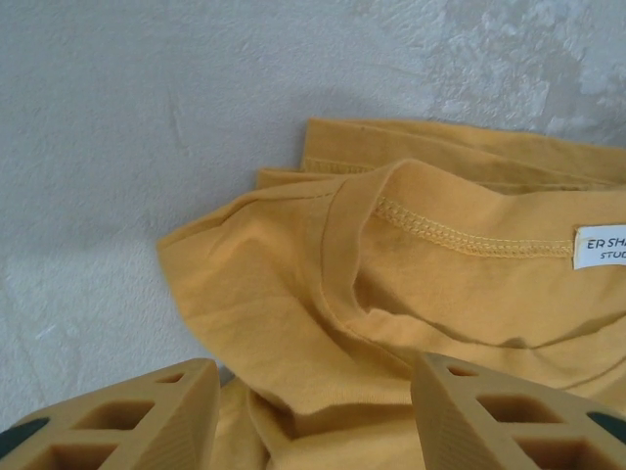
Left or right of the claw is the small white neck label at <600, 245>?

right

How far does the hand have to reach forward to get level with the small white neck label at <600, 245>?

6.3 cm

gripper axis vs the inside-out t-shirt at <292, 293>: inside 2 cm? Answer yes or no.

yes

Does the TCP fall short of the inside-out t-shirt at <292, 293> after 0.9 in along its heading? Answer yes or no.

yes

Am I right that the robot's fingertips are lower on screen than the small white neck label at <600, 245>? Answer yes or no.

yes

